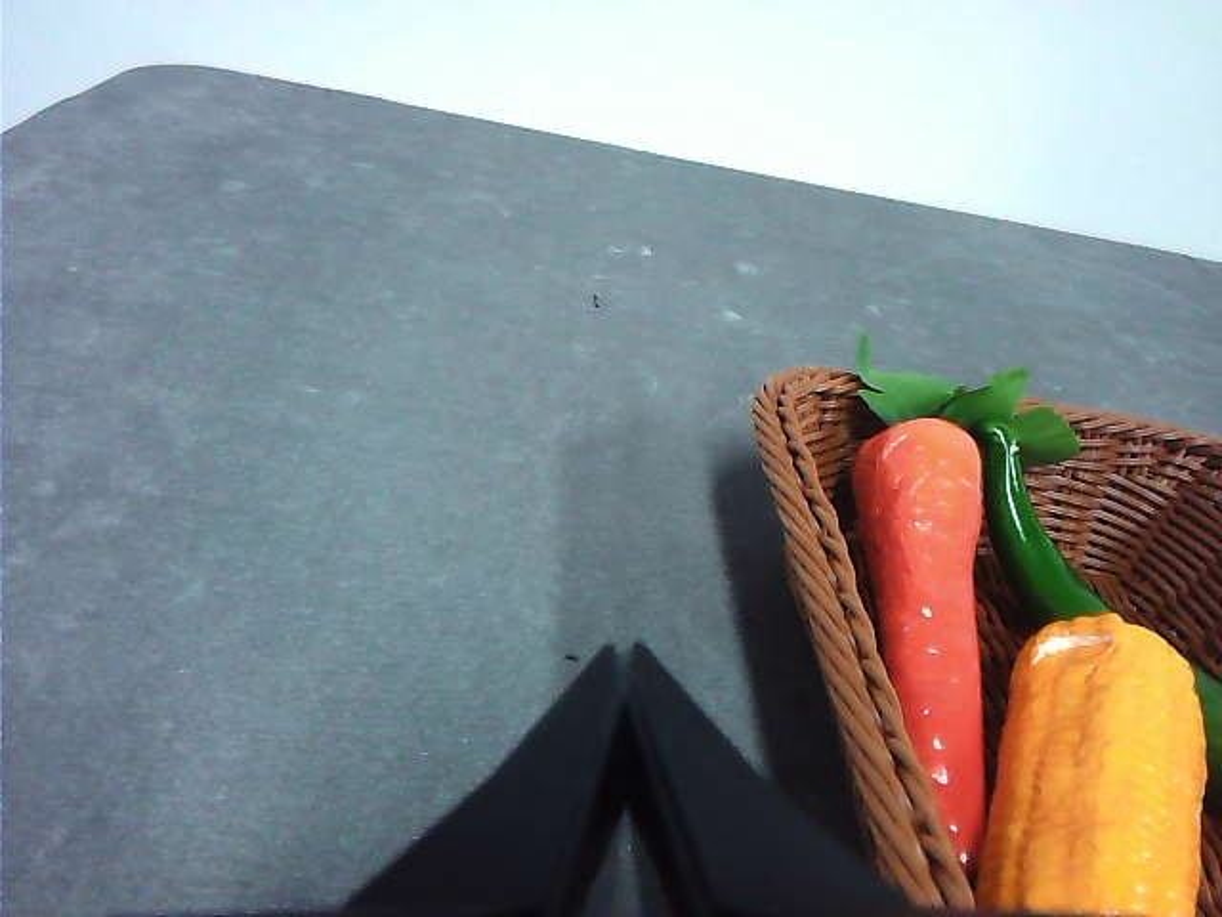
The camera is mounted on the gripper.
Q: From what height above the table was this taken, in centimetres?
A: About 21.1 centimeters.
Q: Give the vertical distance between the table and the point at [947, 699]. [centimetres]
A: About 3.9 centimeters.
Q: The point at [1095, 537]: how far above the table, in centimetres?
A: About 2.3 centimeters.
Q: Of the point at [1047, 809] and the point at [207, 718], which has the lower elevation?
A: The point at [207, 718].
